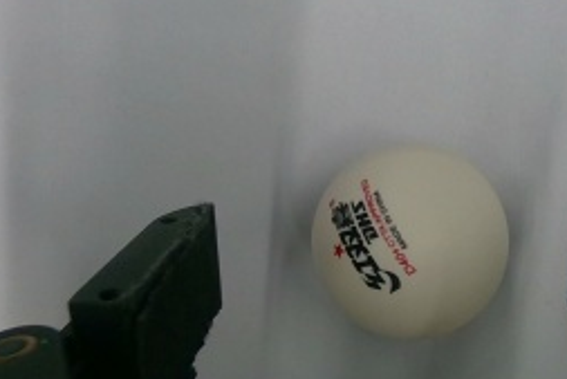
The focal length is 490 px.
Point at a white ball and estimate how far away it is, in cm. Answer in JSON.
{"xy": [411, 243], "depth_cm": 8.9}
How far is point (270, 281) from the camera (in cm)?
13.4
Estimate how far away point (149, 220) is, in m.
0.132
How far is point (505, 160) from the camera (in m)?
0.125
